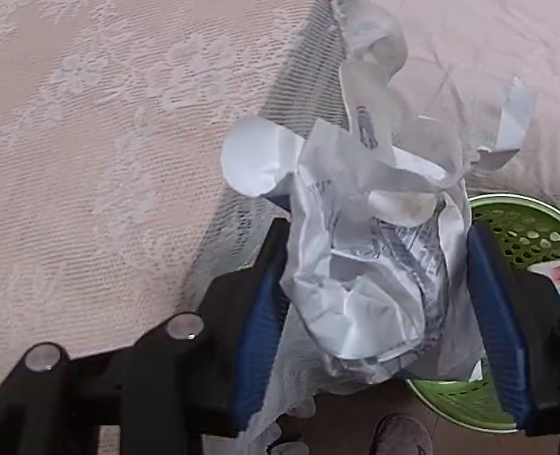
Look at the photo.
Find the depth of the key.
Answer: I don't see a key.
Find a green perforated basket. Give the pixel, then the depth in cm.
Answer: (535, 231), 54.2 cm
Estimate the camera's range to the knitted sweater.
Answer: I'd need a view that shows the knitted sweater, and this one doesn't.
In this picture, how far from the camera is the point at (557, 325)?
Answer: 7.2 cm
what depth is the point at (133, 84) at
Answer: 23.6 cm
